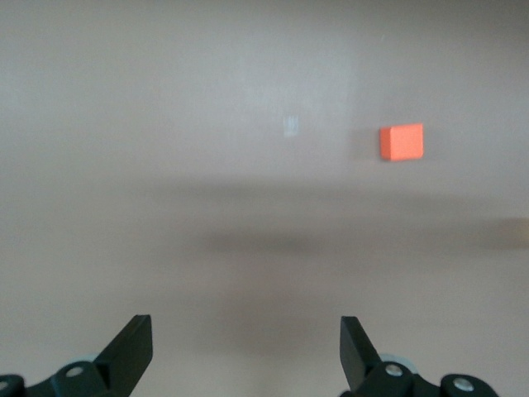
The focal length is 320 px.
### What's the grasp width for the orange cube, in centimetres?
6.3

